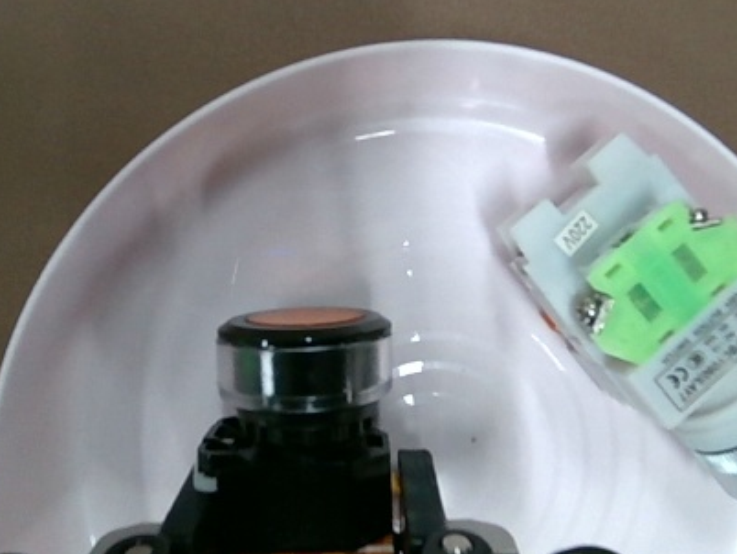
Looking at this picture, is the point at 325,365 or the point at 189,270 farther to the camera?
the point at 189,270

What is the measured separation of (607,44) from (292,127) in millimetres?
77

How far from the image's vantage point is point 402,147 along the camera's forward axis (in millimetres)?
151

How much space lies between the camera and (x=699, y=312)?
140 millimetres

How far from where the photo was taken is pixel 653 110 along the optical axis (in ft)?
0.479

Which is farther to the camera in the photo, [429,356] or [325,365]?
[429,356]

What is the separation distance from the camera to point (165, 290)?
15.1cm

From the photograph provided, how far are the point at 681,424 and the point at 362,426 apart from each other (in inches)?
2.63

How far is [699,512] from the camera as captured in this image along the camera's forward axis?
16.7 centimetres

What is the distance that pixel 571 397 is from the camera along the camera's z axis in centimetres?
16.4

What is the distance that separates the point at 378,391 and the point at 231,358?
2.9 centimetres

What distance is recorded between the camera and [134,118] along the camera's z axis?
0.507ft

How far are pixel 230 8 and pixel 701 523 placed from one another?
159 mm

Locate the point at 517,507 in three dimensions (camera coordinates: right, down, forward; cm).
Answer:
(3.4, 5.2, 16.5)

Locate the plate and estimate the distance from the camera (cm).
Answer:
[136,263], 14.7 cm

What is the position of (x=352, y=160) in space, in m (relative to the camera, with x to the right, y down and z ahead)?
(-0.003, -0.025, 0.151)

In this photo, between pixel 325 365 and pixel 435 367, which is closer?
pixel 325 365

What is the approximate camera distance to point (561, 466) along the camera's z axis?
16.5 centimetres
